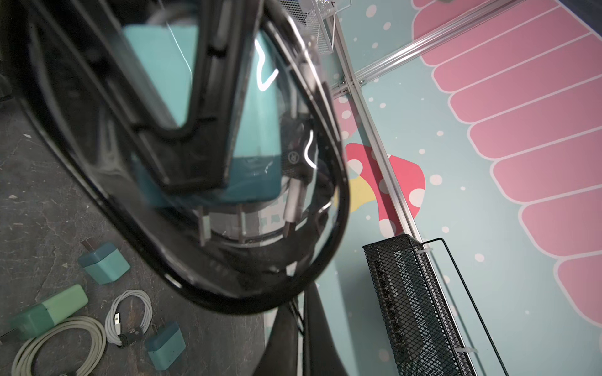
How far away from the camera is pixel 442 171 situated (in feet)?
1.766

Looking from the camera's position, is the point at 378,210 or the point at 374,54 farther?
the point at 374,54

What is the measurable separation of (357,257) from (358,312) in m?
0.120

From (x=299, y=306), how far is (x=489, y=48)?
2.735 ft

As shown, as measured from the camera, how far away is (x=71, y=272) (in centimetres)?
27.3

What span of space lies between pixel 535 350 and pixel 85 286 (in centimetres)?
72.7

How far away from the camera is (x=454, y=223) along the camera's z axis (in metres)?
0.489

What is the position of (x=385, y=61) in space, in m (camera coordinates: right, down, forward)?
(0.297, -0.373, 0.696)

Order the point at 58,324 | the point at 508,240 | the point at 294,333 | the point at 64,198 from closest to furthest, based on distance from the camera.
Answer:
1. the point at 294,333
2. the point at 58,324
3. the point at 64,198
4. the point at 508,240

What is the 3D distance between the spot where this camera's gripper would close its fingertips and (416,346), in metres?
0.338

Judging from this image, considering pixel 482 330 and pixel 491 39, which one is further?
pixel 491 39

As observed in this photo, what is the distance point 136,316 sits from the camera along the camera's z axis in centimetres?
32.0

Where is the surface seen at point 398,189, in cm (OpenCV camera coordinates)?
(25.7, 1.7, 52.9)

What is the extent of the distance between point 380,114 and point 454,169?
0.260m

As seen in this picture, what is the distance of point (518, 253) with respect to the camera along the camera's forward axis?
1.389 ft

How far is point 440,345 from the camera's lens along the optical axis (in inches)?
11.85

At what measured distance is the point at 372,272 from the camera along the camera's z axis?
37.1cm

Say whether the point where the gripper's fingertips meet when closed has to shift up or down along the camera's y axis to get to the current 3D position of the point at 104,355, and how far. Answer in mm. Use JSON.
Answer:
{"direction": "down", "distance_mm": 163}

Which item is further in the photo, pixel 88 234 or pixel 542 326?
pixel 542 326

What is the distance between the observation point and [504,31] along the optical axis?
0.579m

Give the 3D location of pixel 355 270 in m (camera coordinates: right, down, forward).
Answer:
(0.156, 0.215, 0.550)

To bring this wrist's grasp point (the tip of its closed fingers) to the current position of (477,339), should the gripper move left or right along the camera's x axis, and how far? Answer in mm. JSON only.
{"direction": "right", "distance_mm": 349}

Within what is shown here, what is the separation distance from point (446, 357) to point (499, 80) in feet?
2.059

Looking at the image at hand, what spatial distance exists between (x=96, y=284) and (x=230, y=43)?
0.394 metres

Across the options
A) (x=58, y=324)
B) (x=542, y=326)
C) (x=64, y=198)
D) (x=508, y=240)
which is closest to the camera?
(x=58, y=324)

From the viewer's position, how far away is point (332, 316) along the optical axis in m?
0.535

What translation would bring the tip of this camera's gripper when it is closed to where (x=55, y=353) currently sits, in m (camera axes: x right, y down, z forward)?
(-0.278, 0.134, 0.147)
